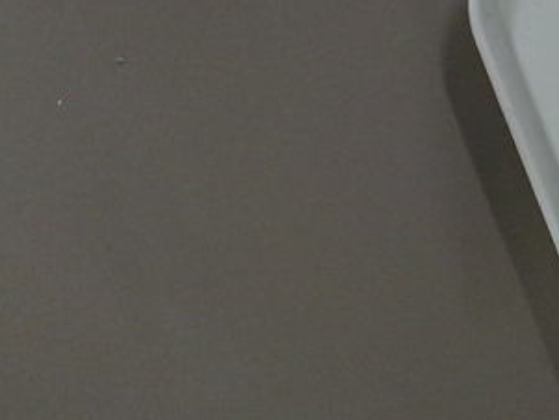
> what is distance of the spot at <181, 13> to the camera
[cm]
26.8
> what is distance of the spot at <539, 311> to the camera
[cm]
24.4
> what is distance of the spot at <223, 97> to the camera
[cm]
26.4
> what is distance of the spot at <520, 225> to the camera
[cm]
24.7
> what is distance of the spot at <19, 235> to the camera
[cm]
26.8
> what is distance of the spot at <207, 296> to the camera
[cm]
25.8
